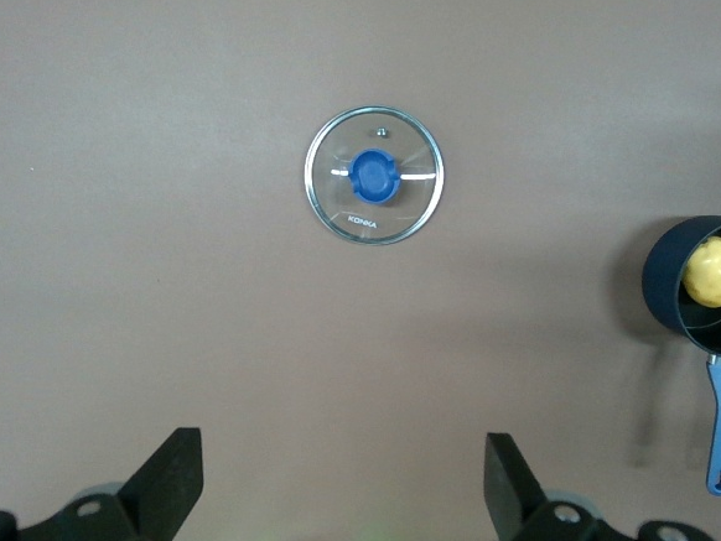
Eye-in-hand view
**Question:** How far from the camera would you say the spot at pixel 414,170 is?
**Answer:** The camera is 60.4 cm from the spot at pixel 414,170.

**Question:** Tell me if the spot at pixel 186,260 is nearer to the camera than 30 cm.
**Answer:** No

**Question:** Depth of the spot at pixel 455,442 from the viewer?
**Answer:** It's about 66.4 cm away.

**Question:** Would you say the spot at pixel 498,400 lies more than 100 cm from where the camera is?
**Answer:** No

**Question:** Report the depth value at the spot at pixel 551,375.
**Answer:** Close to 64.6 cm.

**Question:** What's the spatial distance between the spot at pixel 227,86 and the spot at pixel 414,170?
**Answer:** Just about 25.1 cm.

